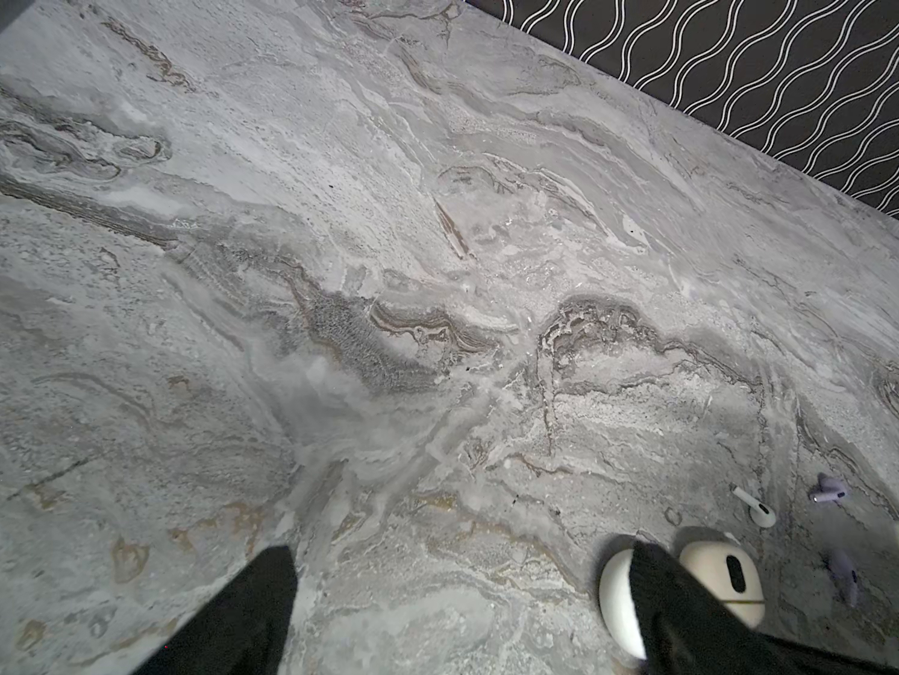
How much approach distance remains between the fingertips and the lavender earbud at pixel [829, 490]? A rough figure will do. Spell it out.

seventeen centimetres

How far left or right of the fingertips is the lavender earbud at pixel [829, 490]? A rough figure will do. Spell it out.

right by twenty-nine centimetres

